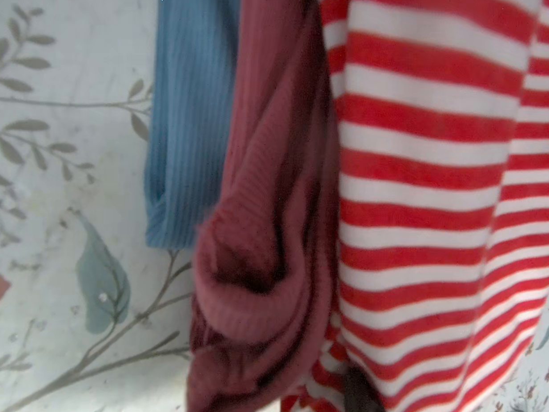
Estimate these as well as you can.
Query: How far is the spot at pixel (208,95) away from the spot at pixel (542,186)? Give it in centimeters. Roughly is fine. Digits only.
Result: 11
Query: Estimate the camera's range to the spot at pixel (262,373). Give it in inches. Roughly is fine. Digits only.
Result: 3
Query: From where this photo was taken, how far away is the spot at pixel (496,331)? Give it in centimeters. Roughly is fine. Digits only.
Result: 10
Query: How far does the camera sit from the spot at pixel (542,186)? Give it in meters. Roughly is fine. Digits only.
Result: 0.09
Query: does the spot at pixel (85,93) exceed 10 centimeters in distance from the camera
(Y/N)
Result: N.
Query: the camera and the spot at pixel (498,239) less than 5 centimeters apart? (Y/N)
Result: N.
